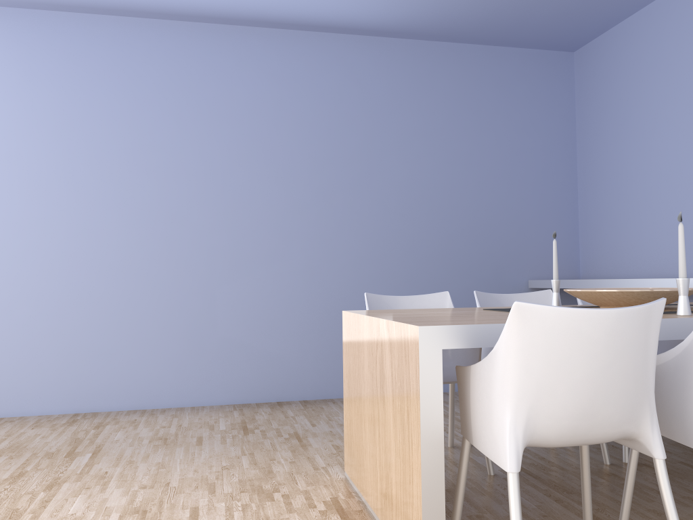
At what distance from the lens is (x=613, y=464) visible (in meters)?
2.72

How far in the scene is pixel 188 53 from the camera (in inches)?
166

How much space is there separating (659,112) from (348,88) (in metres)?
2.14

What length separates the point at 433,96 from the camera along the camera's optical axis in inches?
182

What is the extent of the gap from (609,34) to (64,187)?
4052mm

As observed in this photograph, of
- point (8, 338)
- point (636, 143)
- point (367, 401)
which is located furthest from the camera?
point (636, 143)

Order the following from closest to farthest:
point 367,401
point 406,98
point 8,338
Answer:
1. point 367,401
2. point 8,338
3. point 406,98

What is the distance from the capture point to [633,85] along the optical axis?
166 inches

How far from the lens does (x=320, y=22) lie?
4.28m

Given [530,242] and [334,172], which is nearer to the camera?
[334,172]

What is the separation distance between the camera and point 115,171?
4.09 m

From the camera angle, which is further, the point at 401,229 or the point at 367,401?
the point at 401,229

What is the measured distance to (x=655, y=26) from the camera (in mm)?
4011

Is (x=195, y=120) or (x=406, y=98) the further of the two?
(x=406, y=98)

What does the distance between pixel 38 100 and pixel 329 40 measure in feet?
6.76

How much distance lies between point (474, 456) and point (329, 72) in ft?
9.53

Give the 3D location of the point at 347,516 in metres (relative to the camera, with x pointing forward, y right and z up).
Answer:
(2.17, 0.00, -0.92)

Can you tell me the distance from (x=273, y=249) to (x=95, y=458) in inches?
73.2

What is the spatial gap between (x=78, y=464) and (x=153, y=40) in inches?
111

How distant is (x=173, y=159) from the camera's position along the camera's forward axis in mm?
4176

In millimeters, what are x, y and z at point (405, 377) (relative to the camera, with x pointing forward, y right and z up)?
(1801, 176, -352)

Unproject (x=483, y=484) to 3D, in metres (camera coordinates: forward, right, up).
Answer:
(2.49, 0.57, -0.93)

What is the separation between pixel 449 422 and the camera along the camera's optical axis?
9.88ft
